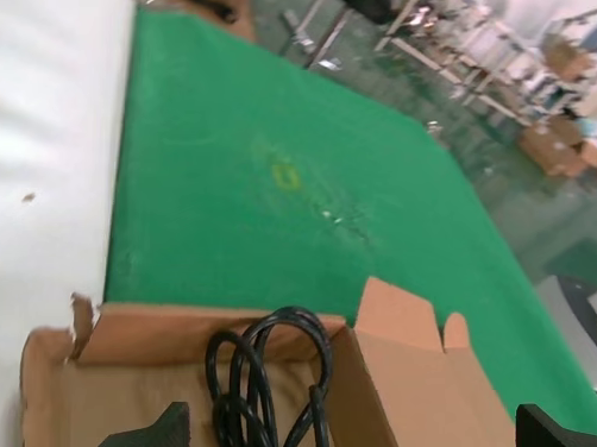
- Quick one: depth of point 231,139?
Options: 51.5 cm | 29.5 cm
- 51.5 cm
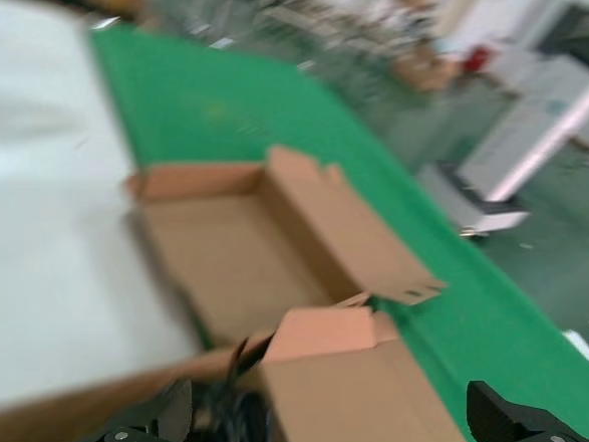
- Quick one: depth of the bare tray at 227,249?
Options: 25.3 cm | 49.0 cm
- 49.0 cm
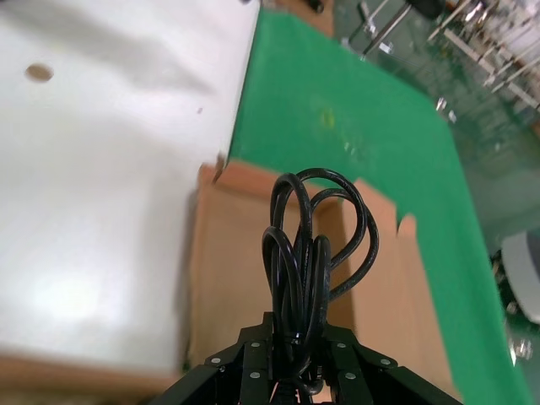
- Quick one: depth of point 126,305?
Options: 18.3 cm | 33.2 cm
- 33.2 cm
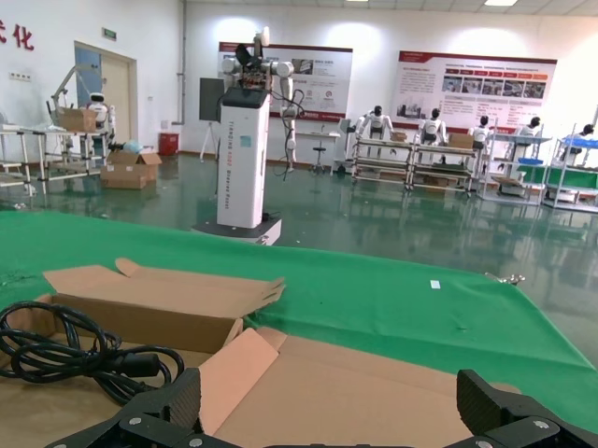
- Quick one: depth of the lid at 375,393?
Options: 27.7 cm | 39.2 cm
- 39.2 cm
